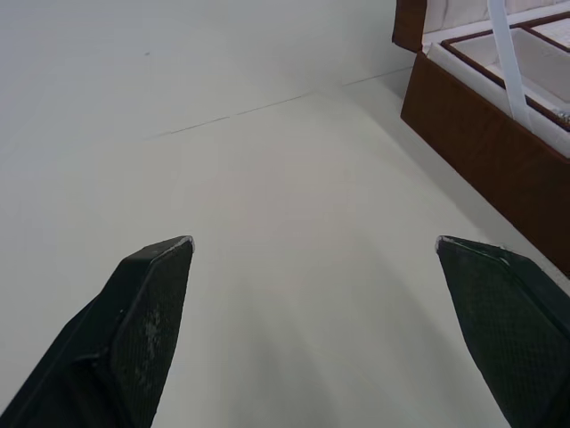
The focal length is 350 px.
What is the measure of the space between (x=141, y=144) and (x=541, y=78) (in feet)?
0.900

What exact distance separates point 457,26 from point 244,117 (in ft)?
0.549

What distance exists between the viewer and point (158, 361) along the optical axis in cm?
7.3

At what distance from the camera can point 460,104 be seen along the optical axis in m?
0.211

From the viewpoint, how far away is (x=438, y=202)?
21.4 centimetres

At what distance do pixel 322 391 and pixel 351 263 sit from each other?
6.6cm

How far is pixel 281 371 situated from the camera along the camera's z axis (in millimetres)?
151

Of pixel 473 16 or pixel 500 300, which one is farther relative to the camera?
pixel 473 16

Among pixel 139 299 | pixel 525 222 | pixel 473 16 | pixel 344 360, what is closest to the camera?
pixel 139 299

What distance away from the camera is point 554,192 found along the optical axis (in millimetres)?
172

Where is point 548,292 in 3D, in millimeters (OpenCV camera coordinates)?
(48, 14, 64)

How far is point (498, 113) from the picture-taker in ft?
0.618

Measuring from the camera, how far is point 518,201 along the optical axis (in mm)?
192

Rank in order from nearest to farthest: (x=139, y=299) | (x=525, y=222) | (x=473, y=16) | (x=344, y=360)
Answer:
1. (x=139, y=299)
2. (x=344, y=360)
3. (x=525, y=222)
4. (x=473, y=16)

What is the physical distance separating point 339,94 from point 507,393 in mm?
259

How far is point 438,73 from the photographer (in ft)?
0.721

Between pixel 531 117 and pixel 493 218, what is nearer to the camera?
pixel 531 117

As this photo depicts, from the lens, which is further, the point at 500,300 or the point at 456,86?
the point at 456,86

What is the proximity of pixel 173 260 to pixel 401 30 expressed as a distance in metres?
0.224

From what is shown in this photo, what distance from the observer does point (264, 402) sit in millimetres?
142

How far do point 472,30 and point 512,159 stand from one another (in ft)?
0.365

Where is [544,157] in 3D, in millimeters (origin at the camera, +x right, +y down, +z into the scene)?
(127, -27, 171)

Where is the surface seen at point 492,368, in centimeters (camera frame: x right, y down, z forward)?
(4.5, 3.4, 7.6)
